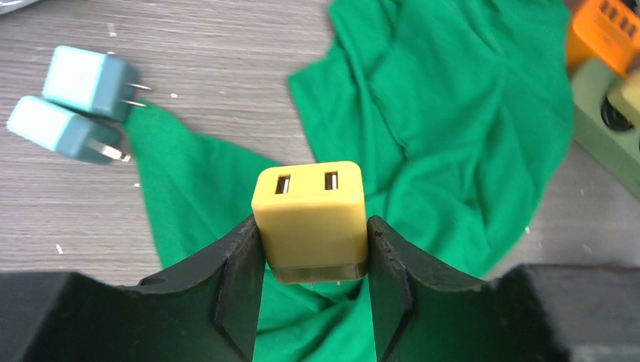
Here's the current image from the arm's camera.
With respect to the teal plug at (92, 84), is the yellow plug at (307, 203) on the right or the left as seen in the photo?
Right.

Is a finger opening of 2 centimeters too small for the yellow plug at (307, 203)? Reply YES or NO.
YES.

With respect to the camera, is the yellow plug at (307, 203) moved farther or closer when it's brought to the teal plug at (92, 84)?
Farther.

If someone slid the teal plug at (92, 84) over to the yellow plug at (307, 203), would it travel up or down in the frame?
Down.

